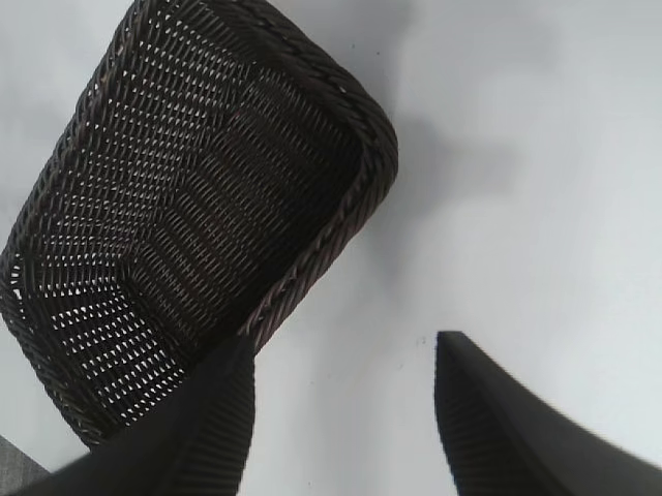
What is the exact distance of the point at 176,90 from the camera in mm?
362

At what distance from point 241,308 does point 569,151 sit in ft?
0.80

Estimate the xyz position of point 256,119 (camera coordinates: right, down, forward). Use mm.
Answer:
(-56, -86, 387)

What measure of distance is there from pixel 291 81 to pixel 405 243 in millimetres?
141

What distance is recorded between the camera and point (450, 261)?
0.33 meters

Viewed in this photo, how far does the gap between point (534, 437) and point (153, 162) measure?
0.35 metres

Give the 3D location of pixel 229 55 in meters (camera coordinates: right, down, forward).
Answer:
(-0.073, -0.127, 0.373)

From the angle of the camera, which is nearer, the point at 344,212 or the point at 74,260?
the point at 344,212

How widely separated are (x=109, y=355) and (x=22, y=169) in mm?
216

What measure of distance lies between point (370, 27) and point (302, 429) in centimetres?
27.9

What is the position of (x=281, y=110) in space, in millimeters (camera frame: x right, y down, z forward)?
(-37, -90, 378)

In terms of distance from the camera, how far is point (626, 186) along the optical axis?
0.959ft

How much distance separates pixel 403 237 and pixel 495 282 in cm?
6.4

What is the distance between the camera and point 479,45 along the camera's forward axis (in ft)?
1.06

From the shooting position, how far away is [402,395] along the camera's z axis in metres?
0.34

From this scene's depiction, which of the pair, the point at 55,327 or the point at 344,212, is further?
the point at 55,327

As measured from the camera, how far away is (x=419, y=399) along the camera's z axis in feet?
1.11

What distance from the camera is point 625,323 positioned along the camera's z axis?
295 mm

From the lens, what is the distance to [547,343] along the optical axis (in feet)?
1.02

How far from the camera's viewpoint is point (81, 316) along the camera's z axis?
396mm

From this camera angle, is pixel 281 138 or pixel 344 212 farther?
pixel 281 138
